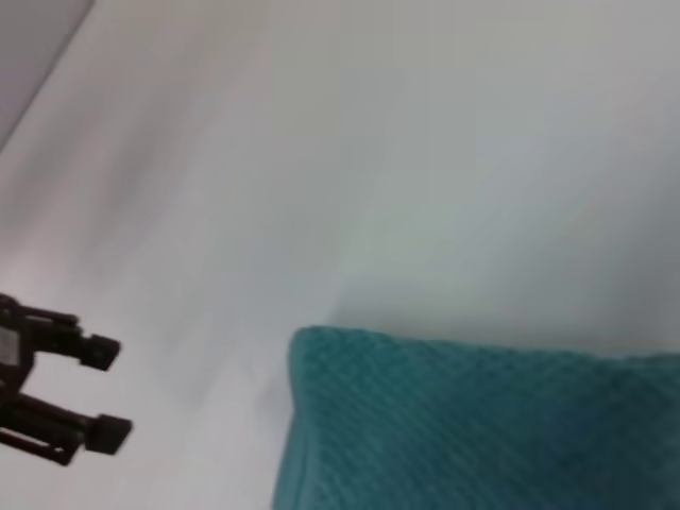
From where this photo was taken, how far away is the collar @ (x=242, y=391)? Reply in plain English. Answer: I can't tell, because I don't see any collar.
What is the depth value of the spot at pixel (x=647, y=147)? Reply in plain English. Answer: The depth of the spot at pixel (x=647, y=147) is 29.4 cm.
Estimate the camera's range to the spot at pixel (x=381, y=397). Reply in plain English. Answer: The camera sees the spot at pixel (x=381, y=397) at a depth of 27.7 cm.
